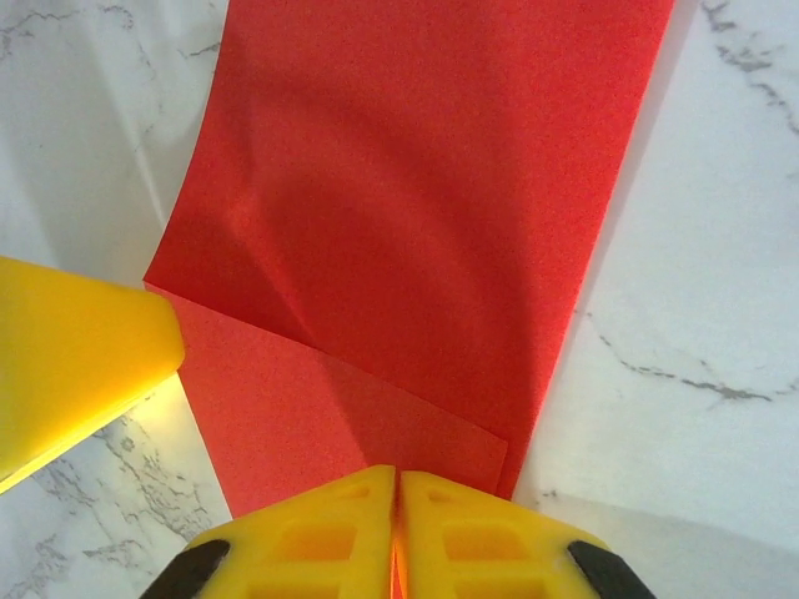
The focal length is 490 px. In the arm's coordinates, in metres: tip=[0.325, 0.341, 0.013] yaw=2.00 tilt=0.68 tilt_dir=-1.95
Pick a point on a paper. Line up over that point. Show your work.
Paper: at (425, 187)
Going straight down, the gripper lands at: (404, 491)
Offset right in the picture: about 0.004 m
Offset up in the picture: about 0.057 m
Picture right, in the arm's axes = (cos(yaw), sin(yaw)) = (cos(2.00), sin(2.00)) = (-0.416, 0.909)
Picture up, in the arm's axes = (-sin(yaw), cos(yaw)) = (-0.909, -0.416)
Move = offset right * picture right + offset up * picture up = 0.004 * (-0.416, 0.909) + 0.057 * (-0.909, -0.416) = (-0.053, -0.020) m
Goal = tip + move = (0.325, 0.341) + (-0.053, -0.020) = (0.272, 0.321) m
Distance to move = sqrt((-0.053)^2 + (-0.020)^2) = 0.057 m
Lined up already (within 0.02 m)? 0.057 >= 0.02, so no
